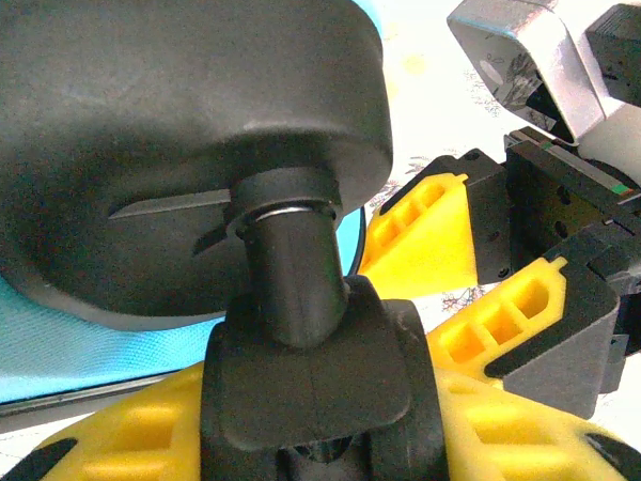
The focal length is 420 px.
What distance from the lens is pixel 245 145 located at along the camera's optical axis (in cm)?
6.4

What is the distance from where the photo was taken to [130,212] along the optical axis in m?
0.071

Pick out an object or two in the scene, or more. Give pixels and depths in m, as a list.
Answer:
- corner spinner wheel [301,290]: 0.070 m

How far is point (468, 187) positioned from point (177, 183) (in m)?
0.120

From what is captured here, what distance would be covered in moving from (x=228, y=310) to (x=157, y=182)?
2.7cm

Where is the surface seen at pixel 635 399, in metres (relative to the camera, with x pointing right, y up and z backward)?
(0.219, -0.111, -0.285)

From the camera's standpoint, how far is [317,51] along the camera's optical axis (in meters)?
0.067

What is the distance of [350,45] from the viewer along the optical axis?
0.233ft

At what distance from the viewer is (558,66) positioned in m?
0.095

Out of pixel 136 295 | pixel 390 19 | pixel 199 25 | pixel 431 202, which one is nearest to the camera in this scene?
pixel 199 25

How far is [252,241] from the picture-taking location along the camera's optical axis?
0.240 ft

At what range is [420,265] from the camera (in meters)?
0.171

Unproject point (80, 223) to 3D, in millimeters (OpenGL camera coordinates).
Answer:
(-41, 3, -71)

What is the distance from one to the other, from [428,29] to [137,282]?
1.127 ft

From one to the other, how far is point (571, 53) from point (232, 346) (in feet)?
0.313

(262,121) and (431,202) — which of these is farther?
(431,202)

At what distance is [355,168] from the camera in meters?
0.078

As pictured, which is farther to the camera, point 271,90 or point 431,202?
point 431,202
